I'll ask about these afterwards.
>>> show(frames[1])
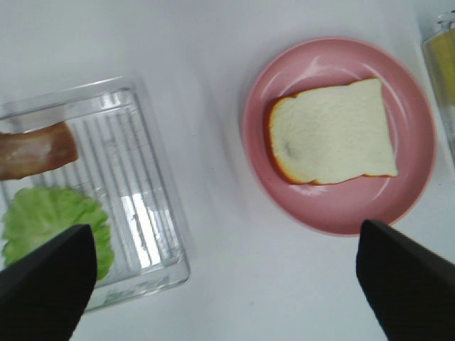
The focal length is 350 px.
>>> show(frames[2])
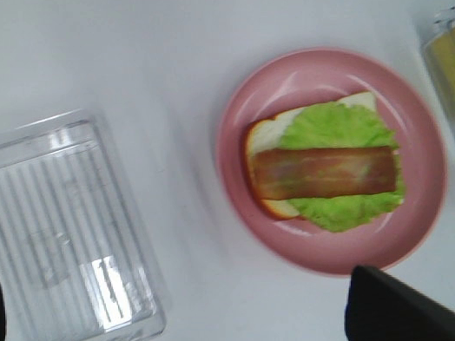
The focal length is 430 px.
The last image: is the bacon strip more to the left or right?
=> right
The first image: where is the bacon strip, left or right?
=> left
